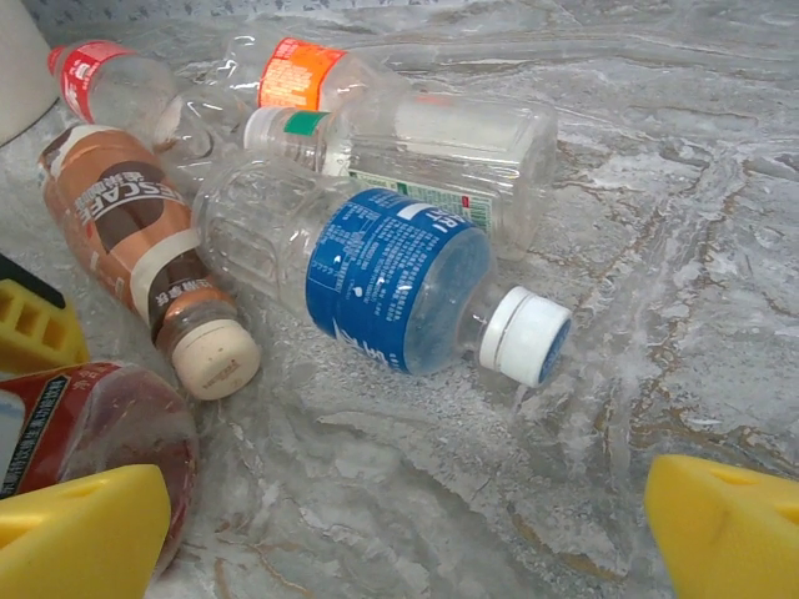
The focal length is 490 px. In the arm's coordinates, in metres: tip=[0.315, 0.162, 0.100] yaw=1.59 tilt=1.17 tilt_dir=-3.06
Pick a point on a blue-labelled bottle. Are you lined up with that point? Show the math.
Blue-labelled bottle: at (392, 273)
Where the gripper would land if lowered vertically: (449, 579)
Error right in the picture ≈ -0.007 m
Error up in the picture ≈ 0.078 m
Picture right, in the arm's axes = (cos(yaw), sin(yaw)) = (cos(1.59), sin(1.59)) = (-0.019, 1.000)
Picture up, in the arm's axes = (-sin(yaw), cos(yaw)) = (-1.000, -0.019)
Move = error right · picture right + error up · picture up = -0.007 · (-0.019, 1.000) + 0.078 · (-1.000, -0.019) = (-0.078, -0.008) m
Goal = tip + move = (0.315, 0.162) + (-0.078, -0.008) = (0.237, 0.154) m
Distance to move = √((-0.078)² + (-0.008)²) = 0.078 m
Lined up (within 0.02 m)? 0.078 ≥ 0.02, so no
